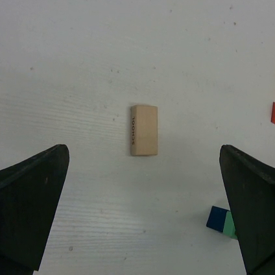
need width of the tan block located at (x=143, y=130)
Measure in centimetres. Somewhere near 3.3 cm.
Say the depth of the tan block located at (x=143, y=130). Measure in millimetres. That's 298 mm.
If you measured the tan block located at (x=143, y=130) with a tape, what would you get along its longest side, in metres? around 0.060 m
